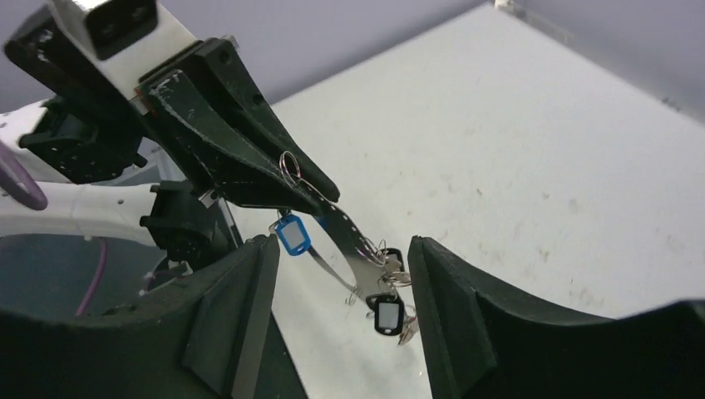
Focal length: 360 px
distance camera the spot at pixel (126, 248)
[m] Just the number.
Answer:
0.584
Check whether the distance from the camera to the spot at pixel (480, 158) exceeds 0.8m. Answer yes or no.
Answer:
No.
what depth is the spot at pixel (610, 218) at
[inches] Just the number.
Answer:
19.4
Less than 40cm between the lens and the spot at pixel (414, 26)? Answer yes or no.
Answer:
No.
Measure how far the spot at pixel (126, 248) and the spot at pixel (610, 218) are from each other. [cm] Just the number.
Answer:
73.1
